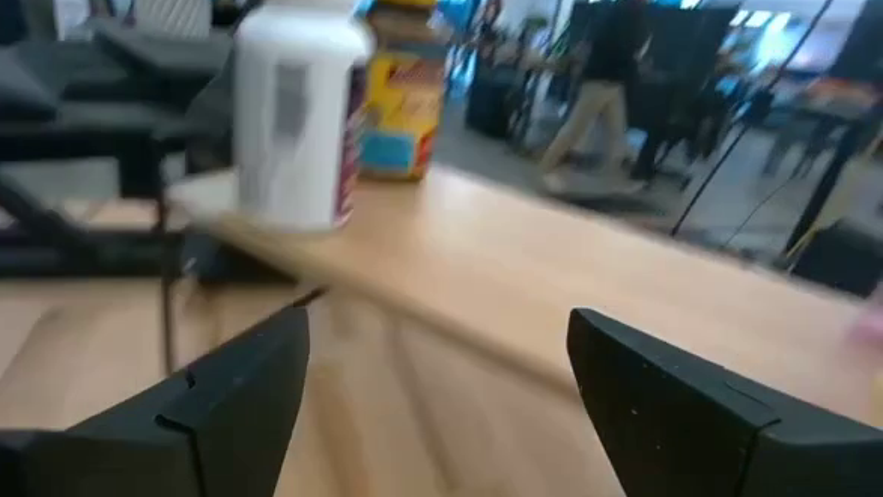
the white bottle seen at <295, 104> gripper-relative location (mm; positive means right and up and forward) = [-56, 36, 126]
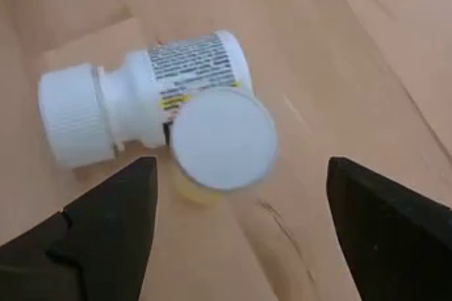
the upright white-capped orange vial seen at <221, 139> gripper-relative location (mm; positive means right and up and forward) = [-7, 11, -4]
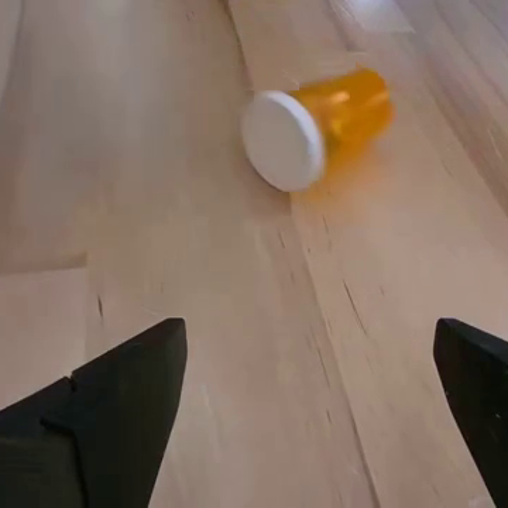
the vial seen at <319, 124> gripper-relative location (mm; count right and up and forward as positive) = [10, 38, 116]
